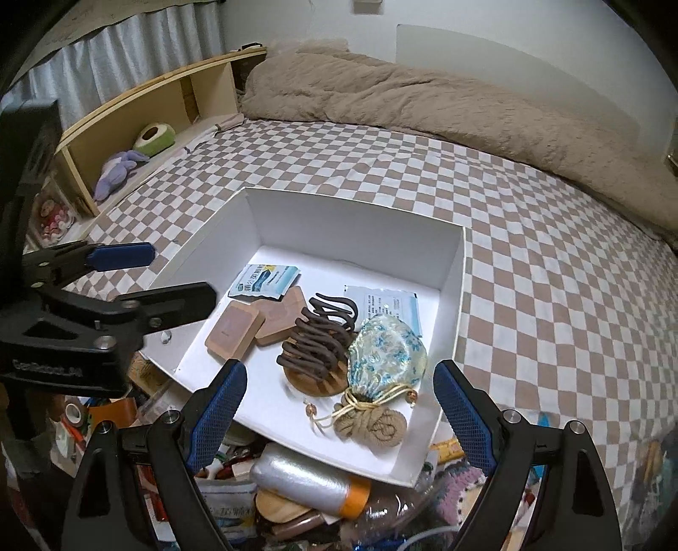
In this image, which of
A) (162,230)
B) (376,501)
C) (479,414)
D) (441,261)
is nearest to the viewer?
(479,414)

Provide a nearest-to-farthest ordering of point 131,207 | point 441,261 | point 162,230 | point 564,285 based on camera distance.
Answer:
1. point 441,261
2. point 564,285
3. point 162,230
4. point 131,207

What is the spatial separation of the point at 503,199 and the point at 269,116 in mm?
816

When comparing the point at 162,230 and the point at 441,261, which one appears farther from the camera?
the point at 162,230

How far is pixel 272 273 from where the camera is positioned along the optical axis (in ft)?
1.189

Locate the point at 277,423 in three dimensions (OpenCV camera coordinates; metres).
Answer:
(-0.069, 0.143, 0.252)

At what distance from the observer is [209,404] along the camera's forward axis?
0.253 feet

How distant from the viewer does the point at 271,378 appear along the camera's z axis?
0.284 metres

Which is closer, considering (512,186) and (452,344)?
(452,344)

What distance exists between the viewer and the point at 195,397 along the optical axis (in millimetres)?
80

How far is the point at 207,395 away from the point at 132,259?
143 mm

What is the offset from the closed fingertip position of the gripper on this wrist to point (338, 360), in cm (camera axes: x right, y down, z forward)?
(-0.4, 3.2, 12.5)

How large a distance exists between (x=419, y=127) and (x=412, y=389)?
0.767 meters

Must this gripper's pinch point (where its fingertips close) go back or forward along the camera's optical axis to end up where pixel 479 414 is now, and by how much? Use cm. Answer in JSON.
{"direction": "back", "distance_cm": 5.6}

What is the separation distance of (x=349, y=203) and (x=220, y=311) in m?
0.229

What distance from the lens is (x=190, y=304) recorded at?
10.4cm

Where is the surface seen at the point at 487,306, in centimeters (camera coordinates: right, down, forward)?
(20.6, 2.1, 32.9)

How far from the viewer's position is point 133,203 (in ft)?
1.677

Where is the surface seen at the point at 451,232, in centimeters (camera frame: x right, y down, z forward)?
(12.4, -6.7, 27.1)

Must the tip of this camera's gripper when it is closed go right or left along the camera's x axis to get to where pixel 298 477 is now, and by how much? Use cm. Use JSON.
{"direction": "left", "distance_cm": 3.2}

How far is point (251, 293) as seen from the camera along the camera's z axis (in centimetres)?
34.3

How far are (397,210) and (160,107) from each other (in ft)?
3.560

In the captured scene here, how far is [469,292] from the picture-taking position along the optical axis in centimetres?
34.5

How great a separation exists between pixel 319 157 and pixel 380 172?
174 mm

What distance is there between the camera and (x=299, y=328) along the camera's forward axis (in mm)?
270

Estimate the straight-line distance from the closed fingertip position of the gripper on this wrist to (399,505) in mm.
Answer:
120

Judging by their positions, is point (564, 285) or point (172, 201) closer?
point (564, 285)
